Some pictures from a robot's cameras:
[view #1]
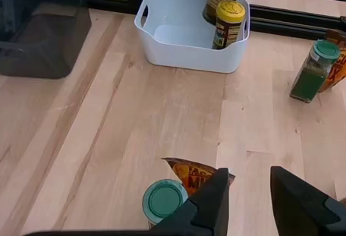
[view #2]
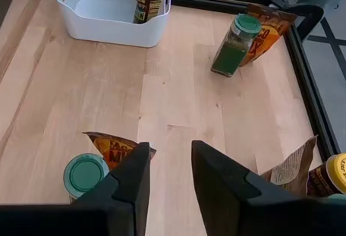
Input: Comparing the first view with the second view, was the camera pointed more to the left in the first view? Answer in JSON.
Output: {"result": "yes"}
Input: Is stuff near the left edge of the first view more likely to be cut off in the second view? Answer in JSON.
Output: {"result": "yes"}
